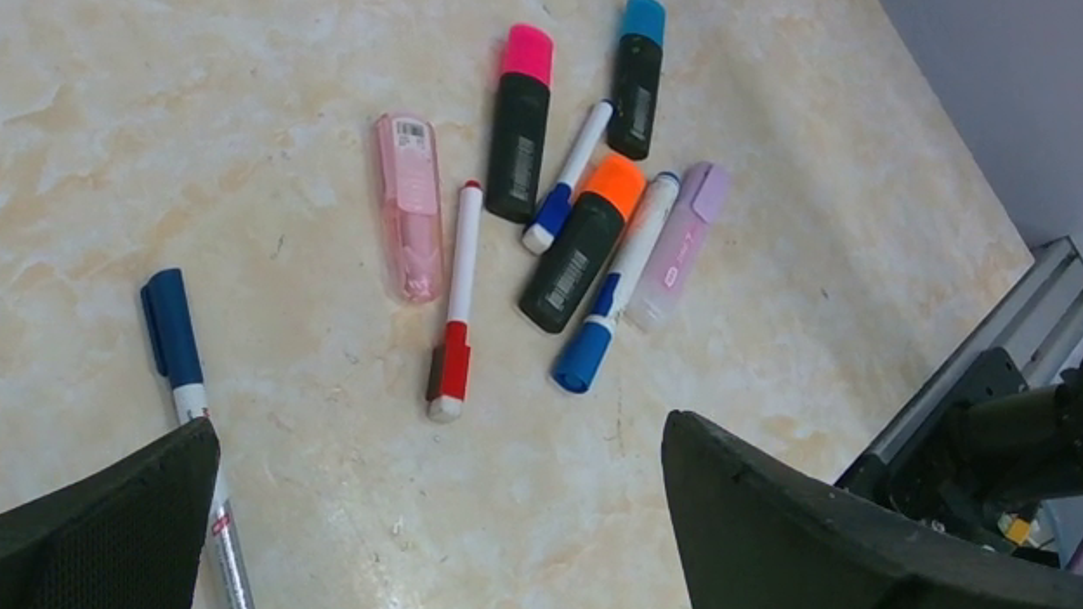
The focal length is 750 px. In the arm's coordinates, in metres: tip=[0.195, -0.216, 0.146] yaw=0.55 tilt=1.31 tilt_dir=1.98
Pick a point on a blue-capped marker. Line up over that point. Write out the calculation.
Blue-capped marker: pixel (582, 354)
Spot straight below the gripper: (268, 524)
Offset right in the image ≈ 0.129 m
Offset up in the image ≈ 0.080 m
Image right, in the arm's axes = (cos(yaw), sin(yaw)) = (cos(0.55), sin(0.55)) = (0.853, 0.523)
Image up, in the arm's axes = (-sin(yaw), cos(yaw)) = (-0.523, 0.853)
Move = offset right * image right + offset up * image up = 0.129 * (0.853, 0.523) + 0.080 * (-0.523, 0.853) = (0.068, 0.136) m
Target = tip + move = (0.195, -0.216) + (0.068, 0.136) = (0.263, -0.080) m
Distance to move = sqrt(0.068^2 + 0.136^2) = 0.152 m
Lined up to begin with (within 0.02 m)? 0.152 >= 0.02, so no
